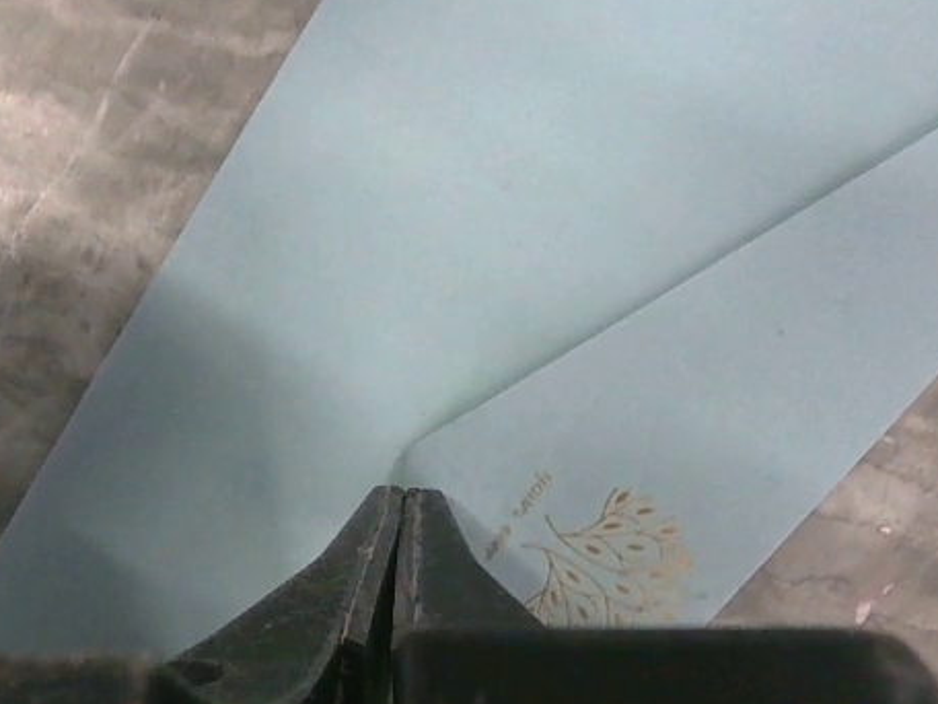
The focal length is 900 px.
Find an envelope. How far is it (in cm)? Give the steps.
Location: (671, 153)
Edge pixels: (274, 83), (774, 545)
Size in pixels = sqrt((774 - 274)**2 + (545 - 83)**2) = 681 px
Physical size ~ 11.1 cm
Depth = focal length * physical size / size in pixels = 900 * 11.1 / 681 = 14.7 cm
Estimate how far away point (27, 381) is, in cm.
15.4
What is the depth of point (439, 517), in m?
0.125
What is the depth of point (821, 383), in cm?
14.3
